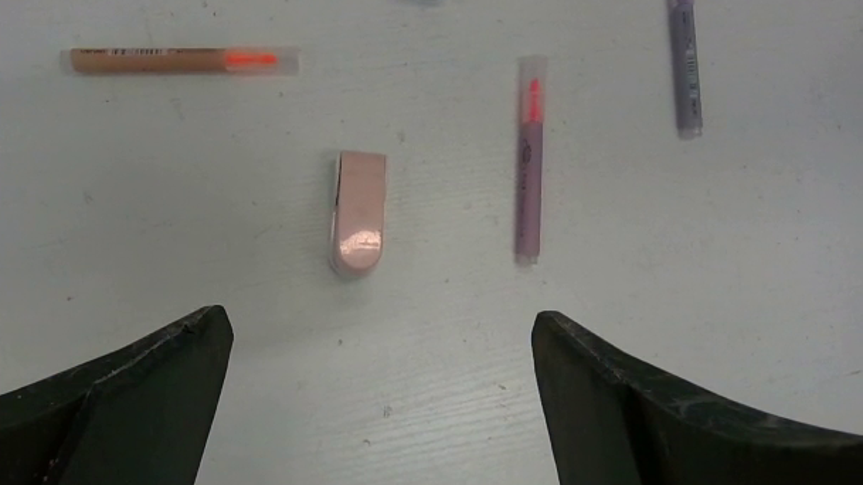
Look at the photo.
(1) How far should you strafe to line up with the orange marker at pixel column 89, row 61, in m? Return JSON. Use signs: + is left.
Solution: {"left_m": 0.15}
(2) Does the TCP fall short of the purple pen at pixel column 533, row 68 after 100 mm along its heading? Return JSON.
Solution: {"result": true}
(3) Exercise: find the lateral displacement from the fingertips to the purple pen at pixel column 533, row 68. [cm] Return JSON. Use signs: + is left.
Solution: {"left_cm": -8}
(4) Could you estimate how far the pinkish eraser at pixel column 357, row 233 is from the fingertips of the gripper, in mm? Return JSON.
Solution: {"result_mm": 122}
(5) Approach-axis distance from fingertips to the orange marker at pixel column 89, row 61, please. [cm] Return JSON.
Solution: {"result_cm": 17}
